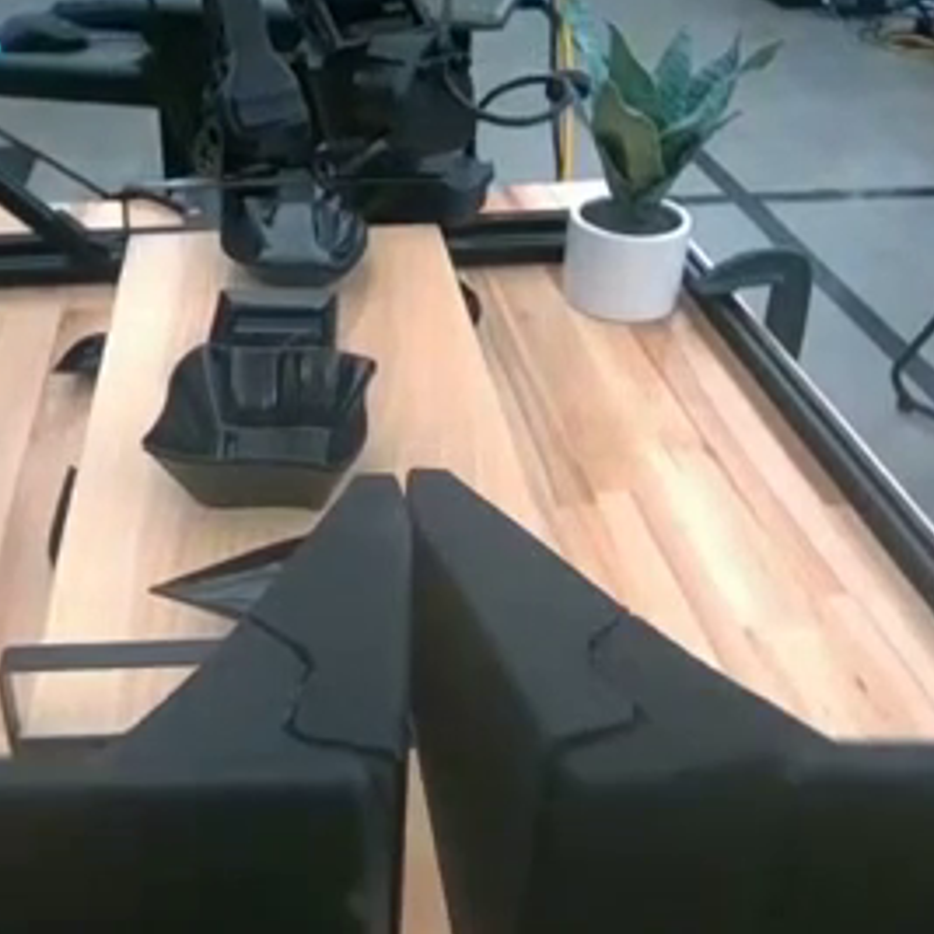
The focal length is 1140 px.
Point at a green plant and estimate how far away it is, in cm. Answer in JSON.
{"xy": [662, 110], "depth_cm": 83.0}
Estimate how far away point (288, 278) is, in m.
0.640
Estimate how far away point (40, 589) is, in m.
0.650
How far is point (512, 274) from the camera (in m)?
0.990
